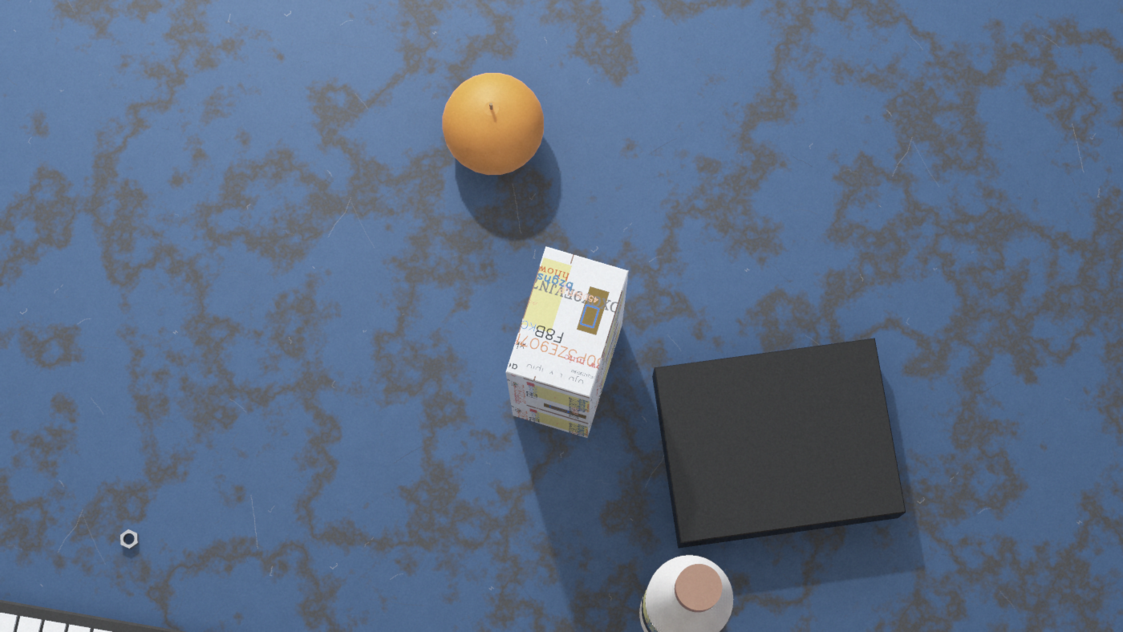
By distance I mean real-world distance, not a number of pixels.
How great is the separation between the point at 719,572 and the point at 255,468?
1.277 feet

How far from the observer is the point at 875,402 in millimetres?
1441

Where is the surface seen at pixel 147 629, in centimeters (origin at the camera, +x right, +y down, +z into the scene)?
(-31.2, 23.7, 142.7)

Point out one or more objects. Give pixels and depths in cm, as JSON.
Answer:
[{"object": "nut", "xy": [125, 535], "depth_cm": 145.2}, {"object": "box", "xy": [777, 443], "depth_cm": 143.4}]

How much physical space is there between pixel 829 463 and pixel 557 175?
31.9cm

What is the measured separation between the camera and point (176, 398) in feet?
4.860

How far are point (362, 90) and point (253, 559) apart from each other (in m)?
0.388

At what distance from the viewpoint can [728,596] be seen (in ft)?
4.253

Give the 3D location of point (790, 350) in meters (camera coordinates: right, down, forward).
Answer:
(0.176, 0.027, 1.450)

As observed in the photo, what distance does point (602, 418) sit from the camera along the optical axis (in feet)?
4.843

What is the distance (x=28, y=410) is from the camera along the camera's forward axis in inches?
58.25

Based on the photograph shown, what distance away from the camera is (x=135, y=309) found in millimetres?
1498

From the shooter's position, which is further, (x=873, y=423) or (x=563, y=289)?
(x=873, y=423)

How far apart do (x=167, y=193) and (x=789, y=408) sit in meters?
0.526

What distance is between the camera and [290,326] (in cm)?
149.4

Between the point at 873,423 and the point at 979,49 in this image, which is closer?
the point at 873,423

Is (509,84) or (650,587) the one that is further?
(509,84)

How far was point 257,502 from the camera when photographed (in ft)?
4.798
